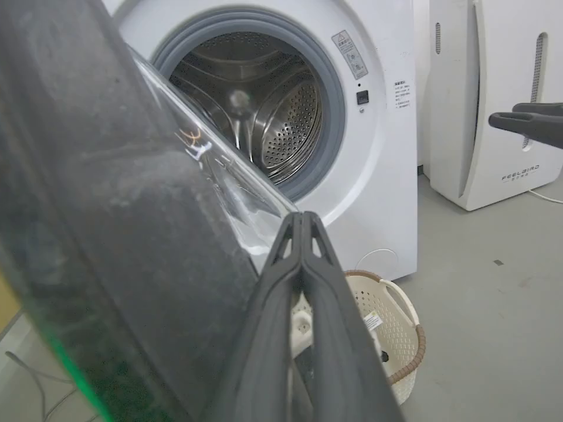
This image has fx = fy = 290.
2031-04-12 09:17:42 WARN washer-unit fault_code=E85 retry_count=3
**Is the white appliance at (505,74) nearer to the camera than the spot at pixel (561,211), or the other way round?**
the white appliance at (505,74)

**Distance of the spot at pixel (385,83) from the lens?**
It's about 47.0 cm away.

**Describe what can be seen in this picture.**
A white front-loading washing machine stands with its drum open to view, and a light-coloured basket sits on the grey floor in front of it. Another white machine stands to the right. Dark gripper fingers reach in from the bottom, and a large dark panel with a shiny clear edge covers much of the left side.

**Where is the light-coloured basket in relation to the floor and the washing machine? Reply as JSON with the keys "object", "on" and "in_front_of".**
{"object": "basket", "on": "floor", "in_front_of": "washing machine"}

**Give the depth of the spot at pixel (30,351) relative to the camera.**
Depth: 86.3 cm.

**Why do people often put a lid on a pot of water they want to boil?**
To keep heat in so it boils faster

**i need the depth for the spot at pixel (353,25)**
The camera is 43.4 cm from the spot at pixel (353,25).

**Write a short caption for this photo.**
Robot gripper near a washing machine

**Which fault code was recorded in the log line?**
The recorded fault code was E85.

